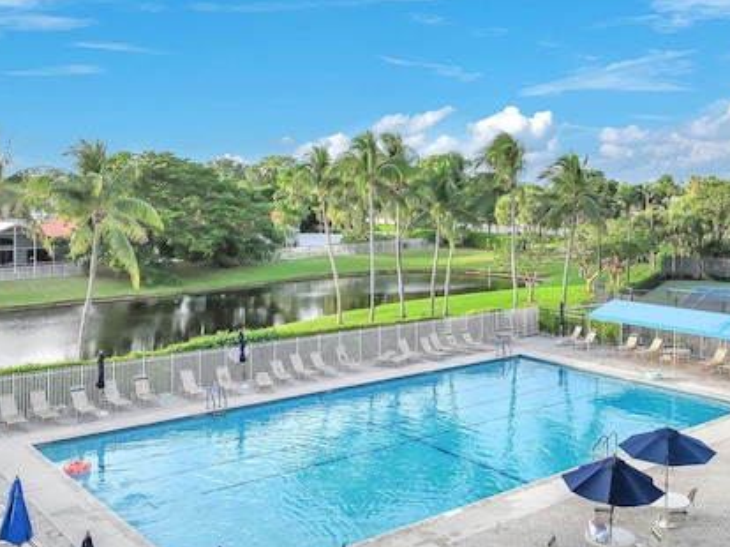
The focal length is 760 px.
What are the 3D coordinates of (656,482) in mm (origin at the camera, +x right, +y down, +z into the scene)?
(5697, 4086, 14506)

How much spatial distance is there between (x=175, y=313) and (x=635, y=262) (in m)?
29.8

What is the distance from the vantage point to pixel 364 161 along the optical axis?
33.0 meters

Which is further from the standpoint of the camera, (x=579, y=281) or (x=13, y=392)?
(x=579, y=281)

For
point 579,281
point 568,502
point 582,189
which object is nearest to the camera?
point 568,502

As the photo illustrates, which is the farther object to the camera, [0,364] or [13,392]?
[0,364]

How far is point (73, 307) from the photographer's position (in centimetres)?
4755

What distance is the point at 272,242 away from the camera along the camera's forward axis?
65.9 metres

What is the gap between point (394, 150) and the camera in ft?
111

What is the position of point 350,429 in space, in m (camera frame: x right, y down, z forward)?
(-0.36, 4.06, 20.08)

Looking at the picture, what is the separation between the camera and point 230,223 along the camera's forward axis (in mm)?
60655

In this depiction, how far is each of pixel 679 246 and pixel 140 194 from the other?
135 feet

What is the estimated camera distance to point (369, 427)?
20.2m

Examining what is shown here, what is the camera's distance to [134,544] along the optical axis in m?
12.8

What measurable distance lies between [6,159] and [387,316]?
19.5 metres

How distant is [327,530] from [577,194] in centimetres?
2445

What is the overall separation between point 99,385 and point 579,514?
13.1 meters

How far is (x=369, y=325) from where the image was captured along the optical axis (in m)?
27.2

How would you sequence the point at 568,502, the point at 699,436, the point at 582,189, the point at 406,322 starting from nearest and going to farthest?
1. the point at 568,502
2. the point at 699,436
3. the point at 406,322
4. the point at 582,189

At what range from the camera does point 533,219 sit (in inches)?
2532

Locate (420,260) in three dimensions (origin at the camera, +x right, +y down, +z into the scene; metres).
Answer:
(5.58, -1.33, 75.56)

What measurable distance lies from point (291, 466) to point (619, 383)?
38.9 ft

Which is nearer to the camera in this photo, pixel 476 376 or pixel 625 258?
pixel 476 376
